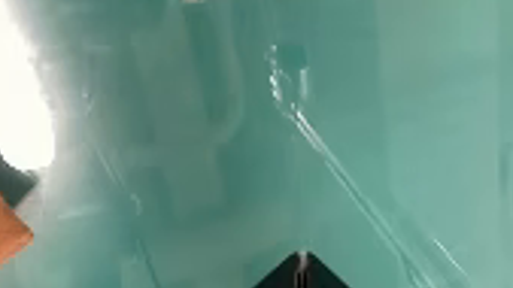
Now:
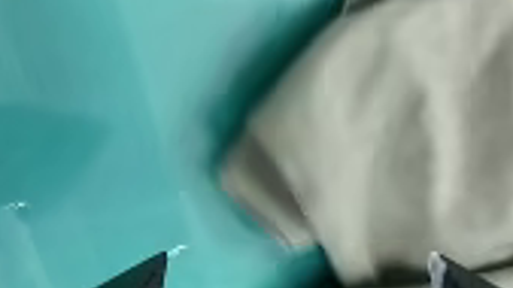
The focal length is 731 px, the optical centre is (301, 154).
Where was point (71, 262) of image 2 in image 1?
out of view
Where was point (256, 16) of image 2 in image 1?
out of view
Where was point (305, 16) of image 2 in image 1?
out of view
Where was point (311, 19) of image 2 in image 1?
out of view
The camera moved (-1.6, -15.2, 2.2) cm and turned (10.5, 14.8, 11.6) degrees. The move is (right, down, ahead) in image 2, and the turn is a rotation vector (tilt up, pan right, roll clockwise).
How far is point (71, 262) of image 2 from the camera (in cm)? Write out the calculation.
In image 1: out of view, so can't triangulate
Depth ≈ 20.6 cm
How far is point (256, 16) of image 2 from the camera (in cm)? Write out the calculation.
In image 1: out of view, so can't triangulate
Depth ≈ 22.5 cm
